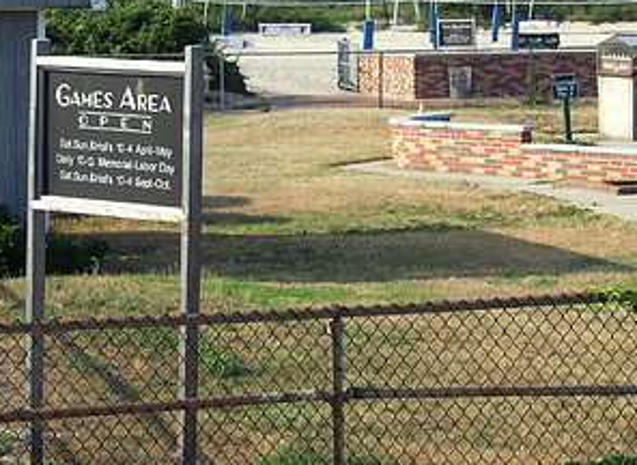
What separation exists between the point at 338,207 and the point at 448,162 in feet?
15.8

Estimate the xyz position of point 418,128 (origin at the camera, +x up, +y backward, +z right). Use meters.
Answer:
(1.64, -23.96, 1.57)

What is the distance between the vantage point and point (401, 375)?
957cm

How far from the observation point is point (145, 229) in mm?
17178

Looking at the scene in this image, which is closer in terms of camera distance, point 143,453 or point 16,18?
point 143,453

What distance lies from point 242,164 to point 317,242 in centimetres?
890

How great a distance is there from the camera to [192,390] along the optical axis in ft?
23.4

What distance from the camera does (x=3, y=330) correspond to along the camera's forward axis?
5.61 metres

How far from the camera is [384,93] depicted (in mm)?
41029

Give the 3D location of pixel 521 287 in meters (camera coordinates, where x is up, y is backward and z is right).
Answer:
(-0.46, -13.10, 1.73)

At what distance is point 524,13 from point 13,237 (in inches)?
2464

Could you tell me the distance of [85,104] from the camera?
25.3 ft

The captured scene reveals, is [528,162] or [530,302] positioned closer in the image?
[530,302]

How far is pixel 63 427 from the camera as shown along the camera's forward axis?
8.17 m

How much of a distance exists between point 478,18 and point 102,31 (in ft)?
114

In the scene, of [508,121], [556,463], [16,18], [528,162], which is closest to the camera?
[556,463]

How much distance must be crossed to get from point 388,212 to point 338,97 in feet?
70.2

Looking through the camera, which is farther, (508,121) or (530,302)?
(508,121)

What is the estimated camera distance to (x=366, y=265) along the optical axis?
1437 centimetres

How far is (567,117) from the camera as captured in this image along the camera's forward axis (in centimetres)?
2669

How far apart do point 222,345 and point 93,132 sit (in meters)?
2.60

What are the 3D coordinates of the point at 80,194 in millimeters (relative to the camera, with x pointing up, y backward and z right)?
(192, -7803, -1217)

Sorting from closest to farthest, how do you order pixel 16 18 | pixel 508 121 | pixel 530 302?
pixel 530 302 < pixel 16 18 < pixel 508 121
